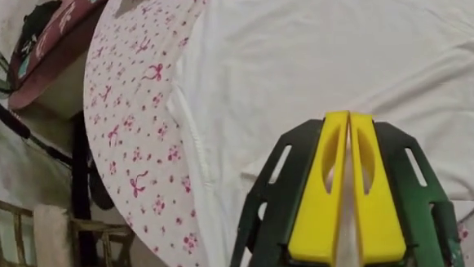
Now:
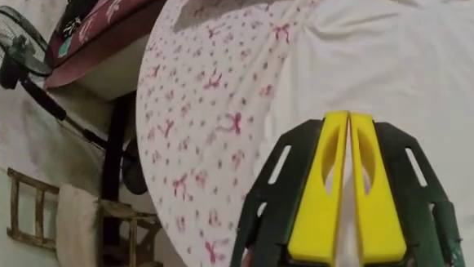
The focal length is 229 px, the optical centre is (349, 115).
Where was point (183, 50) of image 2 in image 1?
[122, 29]
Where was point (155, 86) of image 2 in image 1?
[99, 64]
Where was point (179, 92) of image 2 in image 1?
[116, 61]
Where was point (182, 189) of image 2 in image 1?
[114, 138]
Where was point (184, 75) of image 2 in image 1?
[122, 47]
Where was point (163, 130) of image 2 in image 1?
[103, 95]
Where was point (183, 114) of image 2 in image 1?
[119, 77]
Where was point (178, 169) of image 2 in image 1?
[112, 123]
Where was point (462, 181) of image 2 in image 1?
[353, 84]
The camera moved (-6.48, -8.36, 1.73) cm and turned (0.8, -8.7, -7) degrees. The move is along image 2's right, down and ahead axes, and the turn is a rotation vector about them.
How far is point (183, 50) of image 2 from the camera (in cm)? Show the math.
Same point in image 1: (122, 29)
Lens distortion: too large to triangulate
Depth by eye ≈ 29.1 cm
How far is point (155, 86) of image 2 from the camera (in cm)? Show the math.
Same point in image 1: (99, 64)
Lens distortion: too large to triangulate
Depth by eye ≈ 26.9 cm
